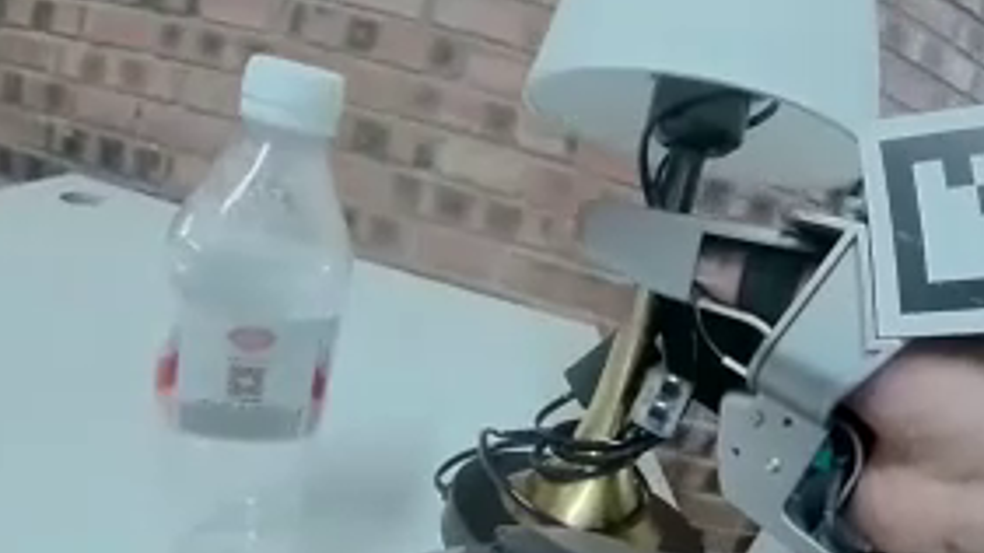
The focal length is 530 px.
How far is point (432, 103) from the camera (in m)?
0.646
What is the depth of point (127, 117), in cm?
65.9
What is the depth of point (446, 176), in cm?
67.0
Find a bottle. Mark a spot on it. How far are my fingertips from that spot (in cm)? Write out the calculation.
Where the fingertips would meet: at (513, 502), depth ≈ 11.0 cm
Bottle: at (260, 239), depth ≈ 14.6 cm
Ahead = object depth - fingertip depth = 14.6 - 11.0 = 3.6 cm
Right of the fingertips ≈ -7.1 cm
Down from the fingertips ≈ -5.9 cm
Straight-line distance = √(ahead² + right² + down²) = √(3.6² + (-7.1)² + (-5.9)²) = 9.9 cm
